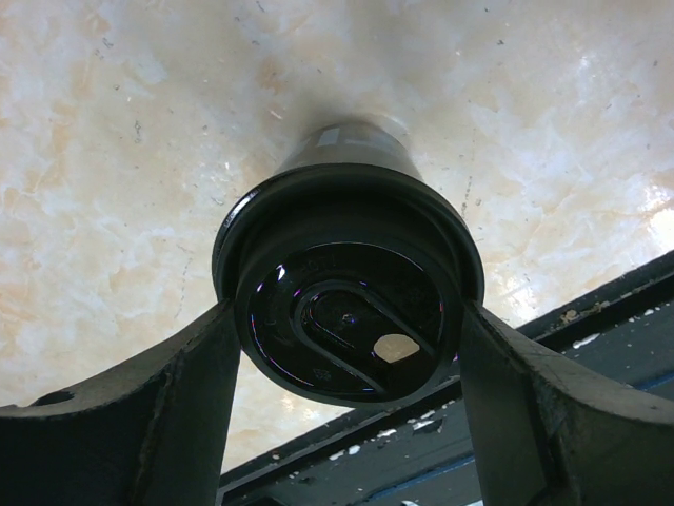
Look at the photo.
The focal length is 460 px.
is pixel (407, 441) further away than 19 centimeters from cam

yep

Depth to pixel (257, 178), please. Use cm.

23.9

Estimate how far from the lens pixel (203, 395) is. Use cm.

10.9

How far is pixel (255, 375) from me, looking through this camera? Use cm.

31.8

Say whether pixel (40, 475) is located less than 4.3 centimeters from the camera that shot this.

nope

